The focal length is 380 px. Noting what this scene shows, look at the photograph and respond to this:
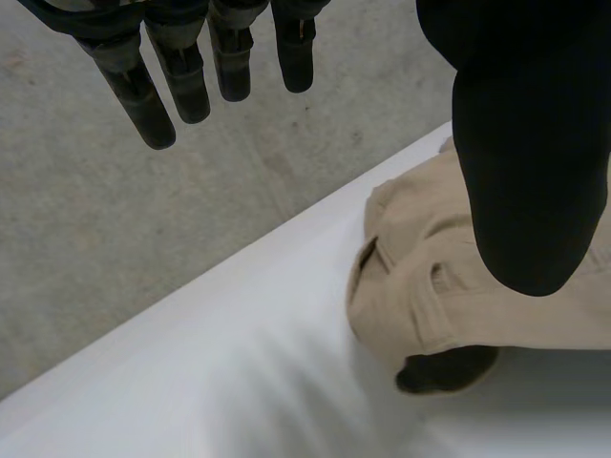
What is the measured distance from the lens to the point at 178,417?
33.9 centimetres

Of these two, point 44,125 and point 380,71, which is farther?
point 380,71

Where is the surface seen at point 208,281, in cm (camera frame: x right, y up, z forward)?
(-15.7, -8.0, 60.3)

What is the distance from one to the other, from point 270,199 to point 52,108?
14.32 inches

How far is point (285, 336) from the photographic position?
38.1 cm

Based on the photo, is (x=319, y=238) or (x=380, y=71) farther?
(x=380, y=71)

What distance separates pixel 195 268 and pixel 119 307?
0.134 meters

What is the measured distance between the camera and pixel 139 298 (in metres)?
0.620

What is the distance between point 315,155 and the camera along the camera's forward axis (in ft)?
2.397

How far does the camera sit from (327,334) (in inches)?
14.05

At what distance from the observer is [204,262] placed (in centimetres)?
65.8

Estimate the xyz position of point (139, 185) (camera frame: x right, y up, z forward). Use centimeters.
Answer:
(-26.9, 7.5, 60.4)

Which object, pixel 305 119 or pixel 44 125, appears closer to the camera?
pixel 44 125

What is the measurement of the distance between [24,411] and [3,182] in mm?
314

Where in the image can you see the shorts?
(449,296)

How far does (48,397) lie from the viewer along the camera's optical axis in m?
0.486

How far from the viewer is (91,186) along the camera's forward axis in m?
0.575

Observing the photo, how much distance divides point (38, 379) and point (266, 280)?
389 millimetres
